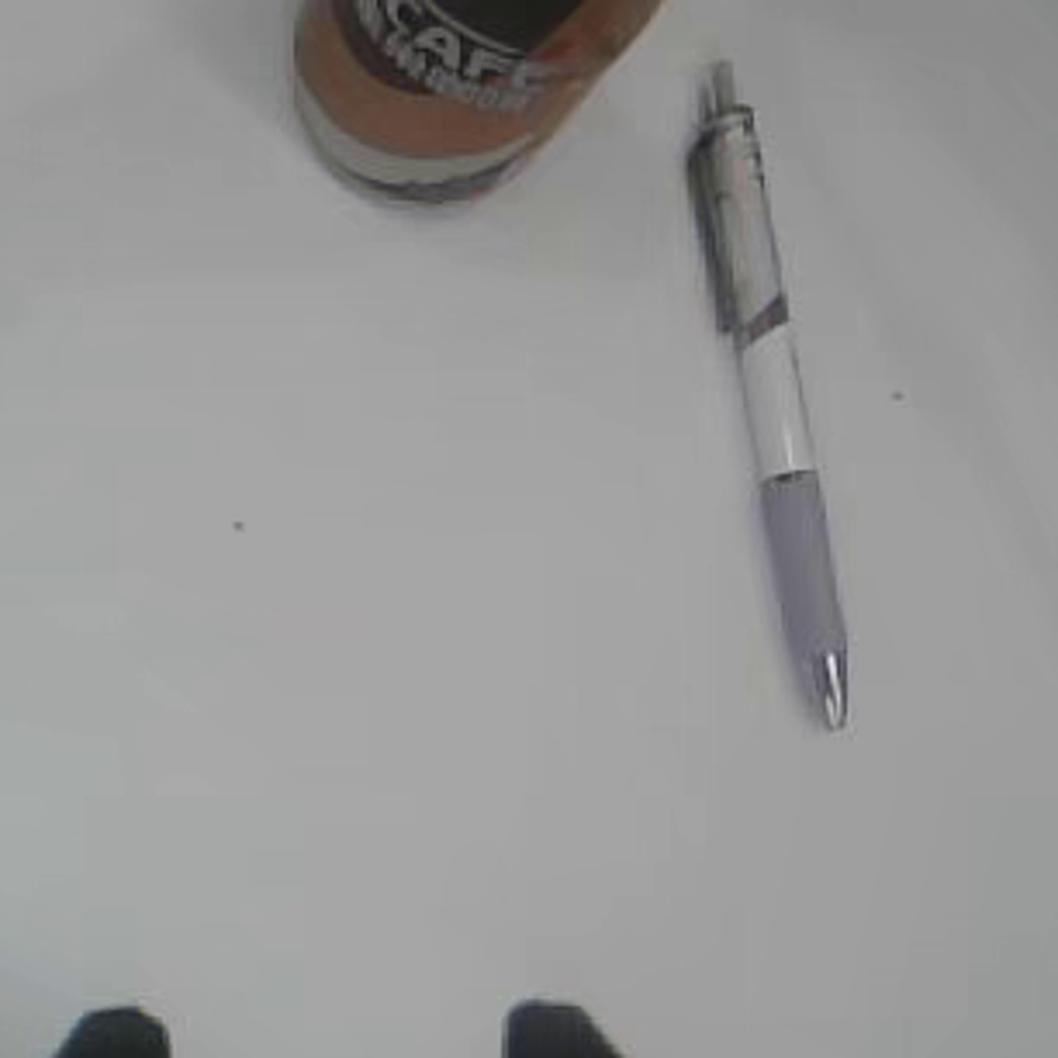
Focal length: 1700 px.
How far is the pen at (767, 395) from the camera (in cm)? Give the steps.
True span: about 14.9 cm
Edges: (710, 76), (827, 726)
Apparent span = sqrt((827 - 710)^2 + (726 - 76)^2) = 660 px
Depth = focal length * true span / apparent span = 1700 * 14.9 / 660 = 38.4 cm
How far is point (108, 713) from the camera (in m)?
0.33
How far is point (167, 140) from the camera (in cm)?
35.4
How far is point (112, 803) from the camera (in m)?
0.33
